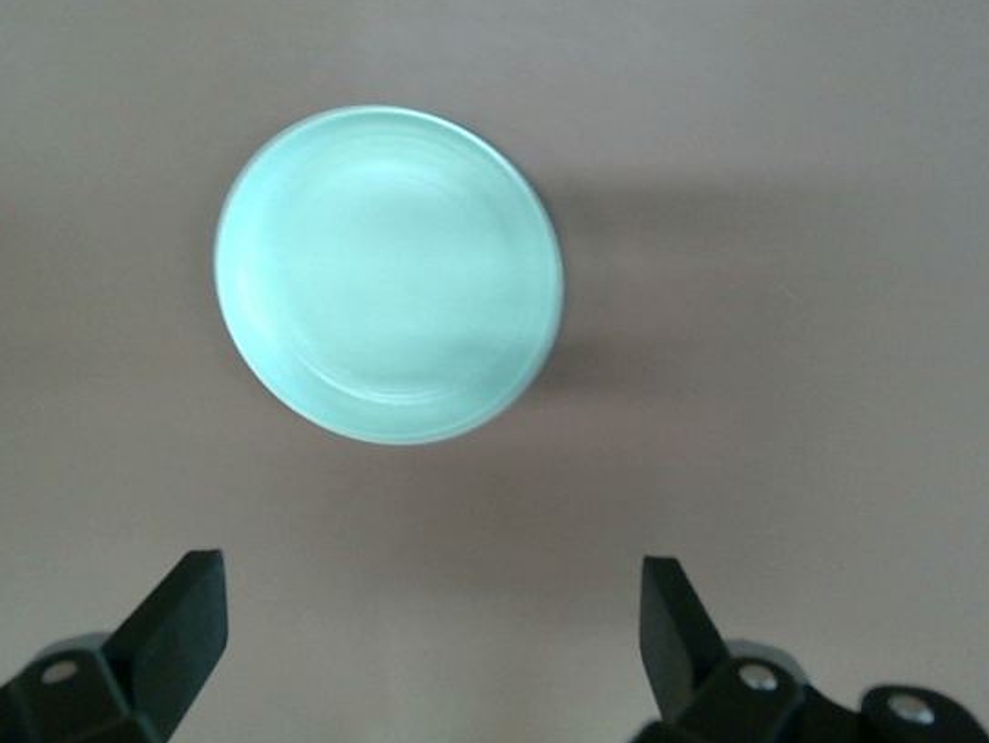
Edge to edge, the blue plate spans 199 mm.
